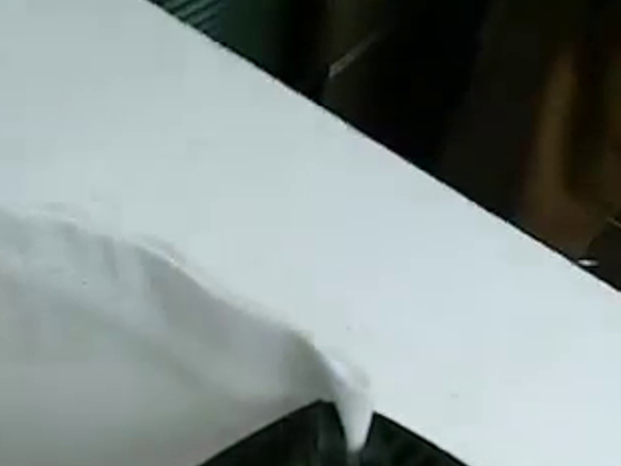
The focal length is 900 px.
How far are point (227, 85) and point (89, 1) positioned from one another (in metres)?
0.123

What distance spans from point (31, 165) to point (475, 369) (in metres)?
0.287

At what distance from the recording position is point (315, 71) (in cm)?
175.0

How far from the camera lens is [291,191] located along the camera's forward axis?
1.896 ft

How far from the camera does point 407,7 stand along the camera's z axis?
1.905 metres

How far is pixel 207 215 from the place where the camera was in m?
0.553

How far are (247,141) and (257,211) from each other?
63 millimetres

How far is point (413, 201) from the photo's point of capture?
0.590m

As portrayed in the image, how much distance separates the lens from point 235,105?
0.628 metres

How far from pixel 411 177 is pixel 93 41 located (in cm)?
23.7

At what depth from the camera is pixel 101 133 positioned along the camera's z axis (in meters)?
0.586

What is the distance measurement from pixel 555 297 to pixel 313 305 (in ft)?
0.507

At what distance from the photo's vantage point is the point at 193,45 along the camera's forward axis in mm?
664

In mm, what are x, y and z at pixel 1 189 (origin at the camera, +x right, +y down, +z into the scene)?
(-175, -24, 540)

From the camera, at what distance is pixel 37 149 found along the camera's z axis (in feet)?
1.861

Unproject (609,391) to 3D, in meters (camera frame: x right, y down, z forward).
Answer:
(0.173, 0.091, 0.505)

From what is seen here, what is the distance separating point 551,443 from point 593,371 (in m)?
0.063

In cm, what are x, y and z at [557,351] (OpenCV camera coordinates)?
(14.6, 7.0, 52.0)
